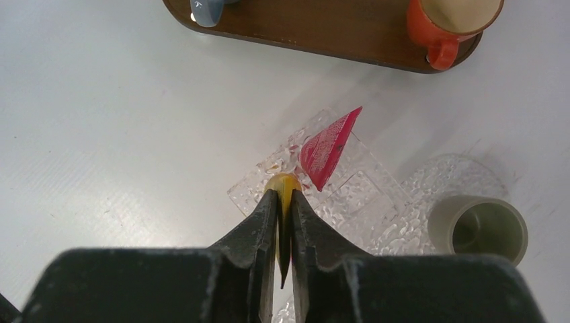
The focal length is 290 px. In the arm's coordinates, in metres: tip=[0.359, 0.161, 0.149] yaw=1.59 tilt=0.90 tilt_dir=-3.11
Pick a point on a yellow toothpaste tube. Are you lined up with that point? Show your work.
Yellow toothpaste tube: at (283, 185)
Going straight down, the gripper lands at: (286, 179)
Offset right in the image: about 0.000 m
Offset up in the image: about 0.006 m (measured in the arm's xy plane; from this camera angle, the point appears below the landing spot)
Image right, in the arm's axes = (cos(yaw), sin(yaw)) = (cos(1.59), sin(1.59)) = (-0.019, 1.000)
Image up, in the arm's axes = (-sin(yaw), cos(yaw)) = (-1.000, -0.019)
Move = offset right * image right + offset up * image up = 0.000 * (-0.019, 1.000) + 0.006 * (-1.000, -0.019) = (-0.006, 0.000) m
New position = tip + move = (0.359, 0.161) + (-0.006, 0.000) = (0.353, 0.161) m
Length of the move = sqrt((-0.006)^2 + 0.000^2) = 0.006 m
Lined up (within 0.02 m)? 0.006 < 0.02, so yes
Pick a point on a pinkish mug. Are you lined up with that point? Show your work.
Pinkish mug: at (421, 25)
Going straight down, the gripper lands at: (286, 179)
Offset right in the image: about 0.108 m
Offset up in the image: about 0.126 m
Image right, in the arm's axes = (cos(yaw), sin(yaw)) = (cos(1.59), sin(1.59)) = (-0.019, 1.000)
Image up, in the arm's axes = (-sin(yaw), cos(yaw)) = (-1.000, -0.019)
Move = offset right * image right + offset up * image up = 0.108 * (-0.019, 1.000) + 0.126 * (-1.000, -0.019) = (-0.128, 0.106) m
New position = tip + move = (0.359, 0.161) + (-0.128, 0.106) = (0.231, 0.267) m
Length of the move = sqrt((-0.128)^2 + 0.106^2) = 0.166 m
Lined up (within 0.02 m)? 0.166 >= 0.02, so no
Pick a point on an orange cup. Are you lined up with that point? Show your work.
Orange cup: at (450, 20)
Going straight down, the gripper lands at: (286, 179)
Offset right in the image: about 0.126 m
Offset up in the image: about 0.127 m
Image right, in the arm's axes = (cos(yaw), sin(yaw)) = (cos(1.59), sin(1.59)) = (-0.019, 1.000)
Image up, in the arm's axes = (-sin(yaw), cos(yaw)) = (-1.000, -0.019)
Move = offset right * image right + offset up * image up = 0.126 * (-0.019, 1.000) + 0.127 * (-1.000, -0.019) = (-0.129, 0.124) m
New position = tip + move = (0.359, 0.161) + (-0.129, 0.124) = (0.230, 0.285) m
Length of the move = sqrt((-0.129)^2 + 0.124^2) = 0.179 m
Lined up (within 0.02 m)? 0.179 >= 0.02, so no
